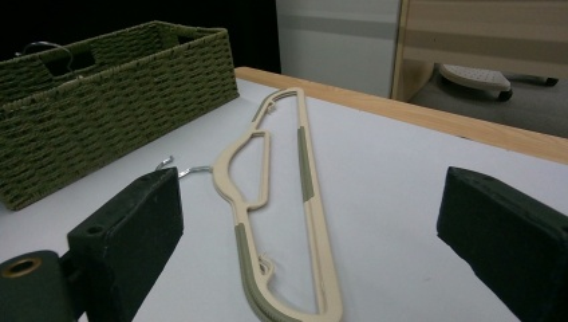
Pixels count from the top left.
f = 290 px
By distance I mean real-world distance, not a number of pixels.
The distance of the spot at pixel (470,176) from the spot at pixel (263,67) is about 1.679 metres.
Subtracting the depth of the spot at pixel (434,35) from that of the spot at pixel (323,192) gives -0.946 metres.
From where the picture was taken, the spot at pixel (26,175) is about 0.352 metres away.
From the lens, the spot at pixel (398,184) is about 0.323 metres away.
